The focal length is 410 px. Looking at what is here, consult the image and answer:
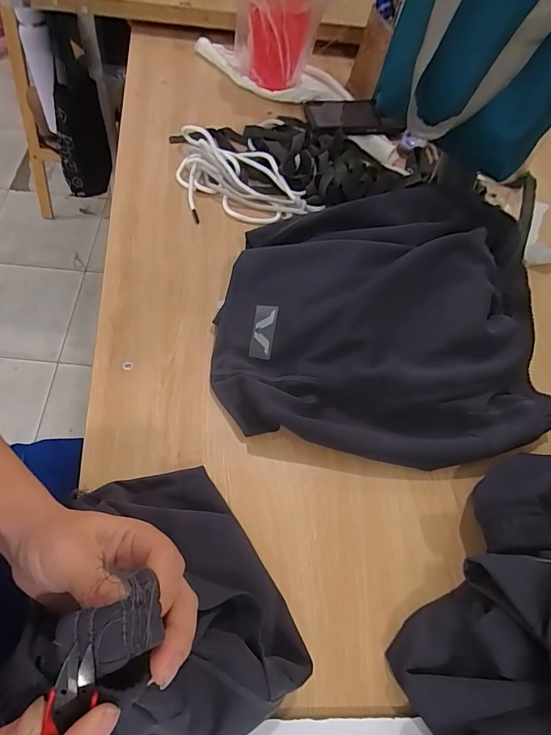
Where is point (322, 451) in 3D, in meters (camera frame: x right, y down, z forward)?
(0.044, 0.095, 0.428)

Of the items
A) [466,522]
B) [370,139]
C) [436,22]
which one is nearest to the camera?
[466,522]

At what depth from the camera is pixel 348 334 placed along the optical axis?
1.465 ft

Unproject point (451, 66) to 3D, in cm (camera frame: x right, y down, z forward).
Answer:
(16.8, -29.1, 49.5)

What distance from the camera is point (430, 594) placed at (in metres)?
0.366

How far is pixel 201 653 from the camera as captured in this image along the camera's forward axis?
0.841 feet

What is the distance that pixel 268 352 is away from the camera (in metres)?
0.466

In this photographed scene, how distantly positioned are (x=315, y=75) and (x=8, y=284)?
3.971 feet

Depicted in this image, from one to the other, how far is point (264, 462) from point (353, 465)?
9.2cm

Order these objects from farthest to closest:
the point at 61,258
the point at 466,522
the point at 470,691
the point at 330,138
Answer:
the point at 61,258 > the point at 330,138 > the point at 466,522 > the point at 470,691

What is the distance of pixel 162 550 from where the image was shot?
0.180m

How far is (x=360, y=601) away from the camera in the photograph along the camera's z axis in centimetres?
35.3

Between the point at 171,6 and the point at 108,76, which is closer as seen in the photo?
the point at 171,6

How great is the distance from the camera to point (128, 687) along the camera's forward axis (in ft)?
0.468

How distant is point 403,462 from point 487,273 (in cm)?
22.6

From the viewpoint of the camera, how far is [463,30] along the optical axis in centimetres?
47.9

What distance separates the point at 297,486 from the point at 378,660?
16.3cm

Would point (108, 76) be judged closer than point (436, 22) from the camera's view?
No

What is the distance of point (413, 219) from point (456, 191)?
0.099 metres

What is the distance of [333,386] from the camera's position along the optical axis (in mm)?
443

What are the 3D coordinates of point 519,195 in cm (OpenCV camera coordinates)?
(36.2, -24.5, 73.9)

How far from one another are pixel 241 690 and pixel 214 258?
480 millimetres

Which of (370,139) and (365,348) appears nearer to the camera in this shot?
(365,348)
